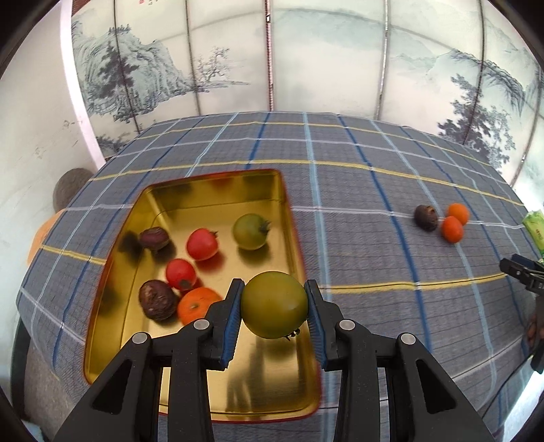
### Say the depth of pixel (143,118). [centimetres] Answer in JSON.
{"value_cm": 102.1}

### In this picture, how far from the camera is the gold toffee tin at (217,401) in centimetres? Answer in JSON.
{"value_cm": 11.6}

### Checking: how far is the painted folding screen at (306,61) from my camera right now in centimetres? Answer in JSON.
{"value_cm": 64.1}

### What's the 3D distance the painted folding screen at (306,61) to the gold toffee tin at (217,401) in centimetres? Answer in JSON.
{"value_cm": 99.0}

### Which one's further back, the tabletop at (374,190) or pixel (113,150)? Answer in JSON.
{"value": "pixel (113,150)"}

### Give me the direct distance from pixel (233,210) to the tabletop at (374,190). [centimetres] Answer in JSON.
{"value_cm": 20.3}

